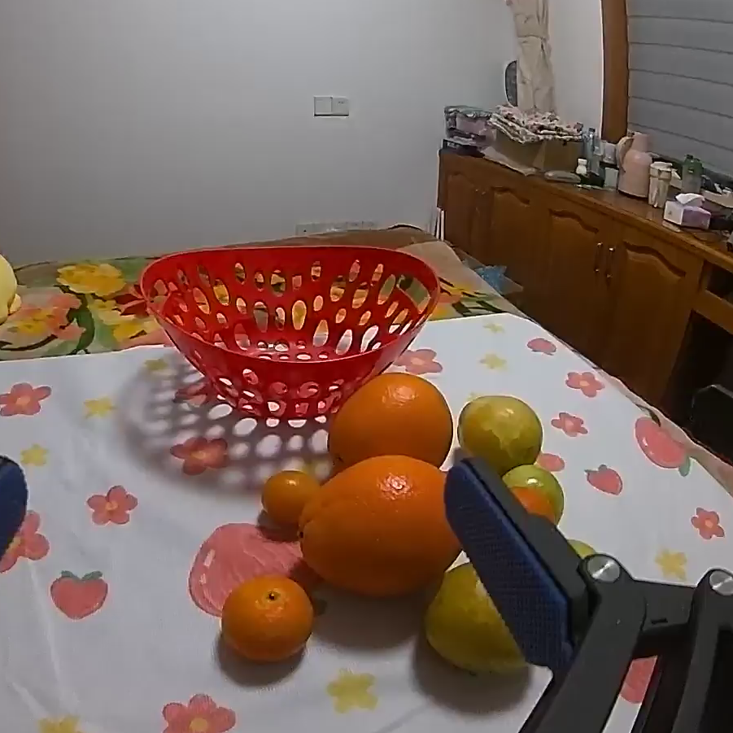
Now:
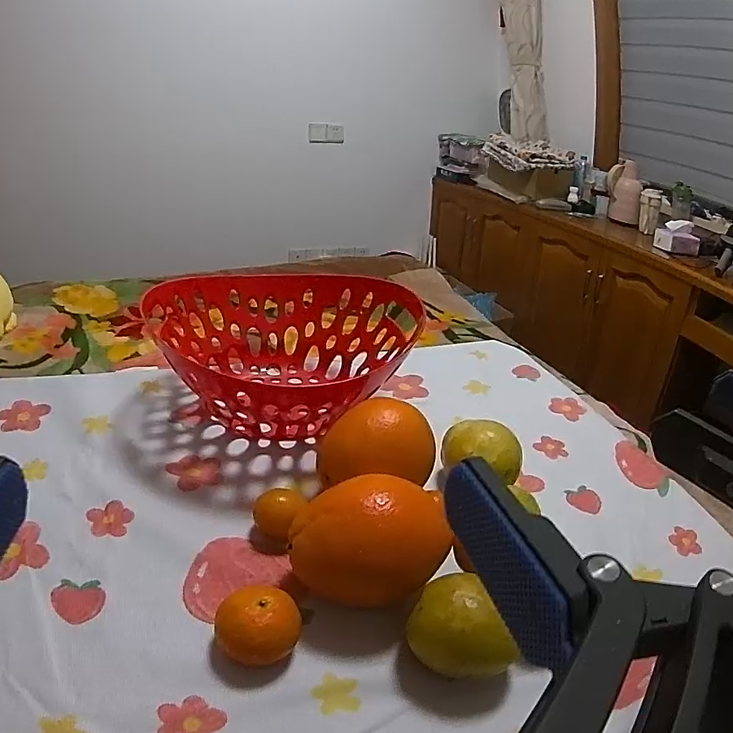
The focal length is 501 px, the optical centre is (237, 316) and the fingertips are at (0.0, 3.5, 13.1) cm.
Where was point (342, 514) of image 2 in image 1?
[357, 499]
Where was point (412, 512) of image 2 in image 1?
[429, 495]
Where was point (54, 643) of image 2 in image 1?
[55, 639]
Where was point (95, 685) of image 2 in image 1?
[98, 684]
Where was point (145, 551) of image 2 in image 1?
[149, 540]
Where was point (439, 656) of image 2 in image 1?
[460, 650]
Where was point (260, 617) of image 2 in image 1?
[270, 611]
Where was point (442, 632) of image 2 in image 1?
[463, 625]
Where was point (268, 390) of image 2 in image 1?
[276, 367]
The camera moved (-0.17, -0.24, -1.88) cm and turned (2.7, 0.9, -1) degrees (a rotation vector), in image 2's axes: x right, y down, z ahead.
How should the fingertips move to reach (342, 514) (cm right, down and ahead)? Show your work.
Match in image 1: (357, 499)
Lens distortion: too large to triangulate
Depth ≈ 24.3 cm
Right of the camera ≈ 5.5 cm
Down from the camera ≈ 10.3 cm
From the fingertips = (right, down, depth) - fingertips = (5.5, 10.3, 24.3) - (0.0, 3.5, 13.1) = (5.5, 6.8, 11.2) cm
Between the fingers? no
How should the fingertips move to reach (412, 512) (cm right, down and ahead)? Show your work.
Match in image 1: (429, 495)
Lens distortion: too large to triangulate
Depth ≈ 23.9 cm
Right of the camera ≈ 9.2 cm
Down from the camera ≈ 10.3 cm
From the fingertips = (right, down, depth) - fingertips = (9.2, 10.3, 23.9) - (0.0, 3.5, 13.1) = (9.2, 6.8, 10.8) cm
Between the fingers? no
